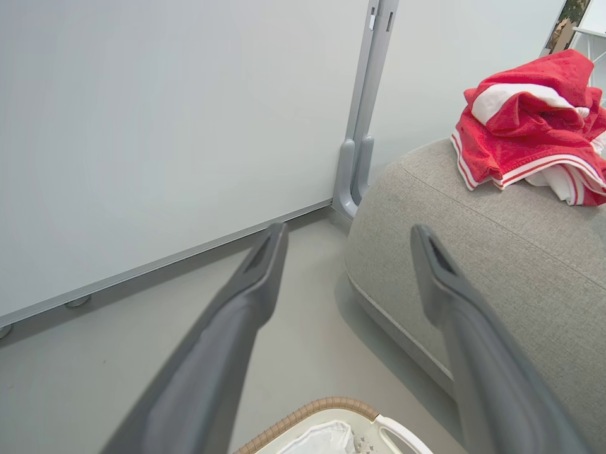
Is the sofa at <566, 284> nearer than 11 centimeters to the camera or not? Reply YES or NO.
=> NO
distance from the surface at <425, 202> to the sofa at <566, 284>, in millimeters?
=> I get 174 millimeters.
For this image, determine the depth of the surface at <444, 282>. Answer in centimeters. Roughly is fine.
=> The depth is 8 centimeters.
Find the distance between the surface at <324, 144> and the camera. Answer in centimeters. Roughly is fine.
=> Maybe 67 centimeters.
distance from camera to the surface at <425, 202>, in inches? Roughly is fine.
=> 15 inches.
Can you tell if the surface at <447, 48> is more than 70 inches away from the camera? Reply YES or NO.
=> NO
